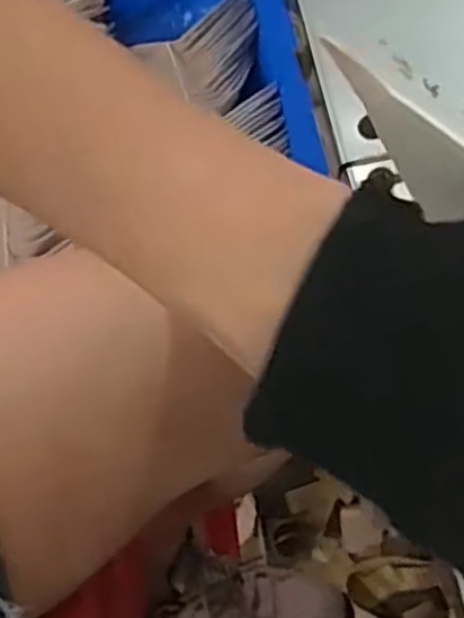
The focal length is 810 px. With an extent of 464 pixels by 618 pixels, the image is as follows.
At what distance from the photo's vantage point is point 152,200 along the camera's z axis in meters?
0.19

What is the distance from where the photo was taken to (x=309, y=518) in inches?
37.30

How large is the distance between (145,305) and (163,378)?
0.04m

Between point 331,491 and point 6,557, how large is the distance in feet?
1.88

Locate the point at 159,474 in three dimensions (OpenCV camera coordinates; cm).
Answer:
(-3.9, 8.7, 44.9)

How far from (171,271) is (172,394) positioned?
24.1 centimetres

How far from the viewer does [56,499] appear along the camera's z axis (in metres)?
0.43

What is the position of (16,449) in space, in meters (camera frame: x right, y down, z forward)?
(-0.110, 0.070, 0.425)

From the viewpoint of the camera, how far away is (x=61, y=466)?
43.1cm

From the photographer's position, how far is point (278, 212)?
0.19 meters

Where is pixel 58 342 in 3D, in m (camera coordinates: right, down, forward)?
(-0.089, 0.016, 0.417)

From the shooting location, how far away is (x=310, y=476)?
3.189 feet

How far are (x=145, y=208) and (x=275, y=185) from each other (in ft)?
0.10

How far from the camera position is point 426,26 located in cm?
31.5

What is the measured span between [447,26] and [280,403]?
197 millimetres

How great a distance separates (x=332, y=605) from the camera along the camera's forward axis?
0.69 meters

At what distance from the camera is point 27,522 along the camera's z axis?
1.420ft
